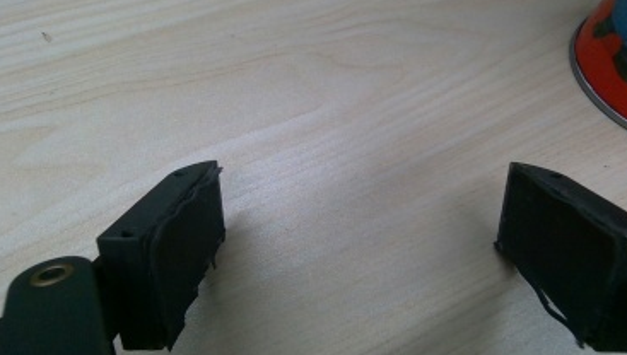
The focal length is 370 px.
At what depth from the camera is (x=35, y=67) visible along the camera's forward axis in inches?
5.46

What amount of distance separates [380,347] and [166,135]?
91 millimetres

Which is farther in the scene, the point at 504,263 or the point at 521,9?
the point at 521,9

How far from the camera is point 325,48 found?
0.138 metres

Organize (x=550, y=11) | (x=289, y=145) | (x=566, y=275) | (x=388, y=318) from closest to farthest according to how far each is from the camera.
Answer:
(x=566, y=275) < (x=388, y=318) < (x=289, y=145) < (x=550, y=11)

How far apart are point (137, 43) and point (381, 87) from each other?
94 mm

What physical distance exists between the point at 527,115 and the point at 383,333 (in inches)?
3.37

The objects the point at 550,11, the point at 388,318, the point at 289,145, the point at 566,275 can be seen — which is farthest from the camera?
the point at 550,11

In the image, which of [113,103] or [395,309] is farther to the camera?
[113,103]

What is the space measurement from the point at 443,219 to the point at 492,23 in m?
0.087

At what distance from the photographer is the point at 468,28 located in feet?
0.459

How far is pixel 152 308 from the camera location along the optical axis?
6.3cm

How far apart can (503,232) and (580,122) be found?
0.195 feet

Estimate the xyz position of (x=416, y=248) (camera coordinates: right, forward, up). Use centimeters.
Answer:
(2.9, 10.2, -2.0)

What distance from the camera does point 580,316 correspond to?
0.065 metres

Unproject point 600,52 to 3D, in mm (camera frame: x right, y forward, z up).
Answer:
(95, 116, 42)

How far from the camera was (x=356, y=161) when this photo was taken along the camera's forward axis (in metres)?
0.115

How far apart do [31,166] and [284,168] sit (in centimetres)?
7.9

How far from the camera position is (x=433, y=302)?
3.77 inches

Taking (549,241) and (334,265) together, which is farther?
(334,265)

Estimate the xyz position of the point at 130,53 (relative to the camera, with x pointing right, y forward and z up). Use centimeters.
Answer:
(-6.8, 14.0, 4.6)

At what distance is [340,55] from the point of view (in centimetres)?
13.6

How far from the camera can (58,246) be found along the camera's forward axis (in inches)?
4.22
